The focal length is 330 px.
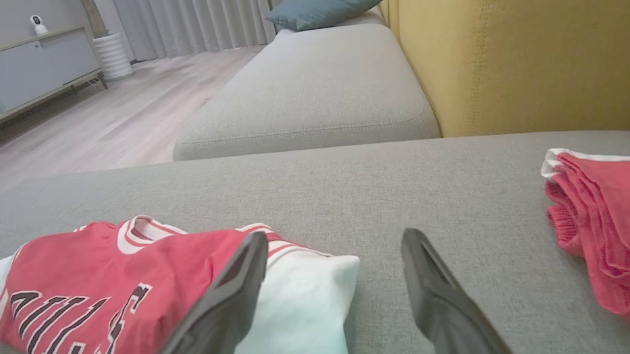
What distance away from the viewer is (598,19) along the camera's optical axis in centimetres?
45.2

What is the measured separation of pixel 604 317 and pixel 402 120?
0.493m

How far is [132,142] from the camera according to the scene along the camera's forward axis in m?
1.754

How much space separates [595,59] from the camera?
1.561 ft

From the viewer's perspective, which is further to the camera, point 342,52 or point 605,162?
point 342,52

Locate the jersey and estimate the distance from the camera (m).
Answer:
(100, 295), 0.234 m

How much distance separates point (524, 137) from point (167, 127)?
1794mm

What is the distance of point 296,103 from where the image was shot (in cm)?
72.2

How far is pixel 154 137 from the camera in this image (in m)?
1.756

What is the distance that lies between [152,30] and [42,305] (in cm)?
428.7

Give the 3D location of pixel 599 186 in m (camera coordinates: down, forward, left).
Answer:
(0.006, 0.221, -0.200)

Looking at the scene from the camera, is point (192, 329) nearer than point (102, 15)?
Yes

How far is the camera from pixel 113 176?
52.3 cm

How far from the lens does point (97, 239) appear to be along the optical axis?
304 millimetres

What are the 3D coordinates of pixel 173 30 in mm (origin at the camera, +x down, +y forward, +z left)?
(-1576, 3809, 1516)

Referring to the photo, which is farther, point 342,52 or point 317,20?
point 317,20

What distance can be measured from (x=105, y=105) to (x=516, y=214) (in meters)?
2.846

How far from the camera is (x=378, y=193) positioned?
34.6 centimetres
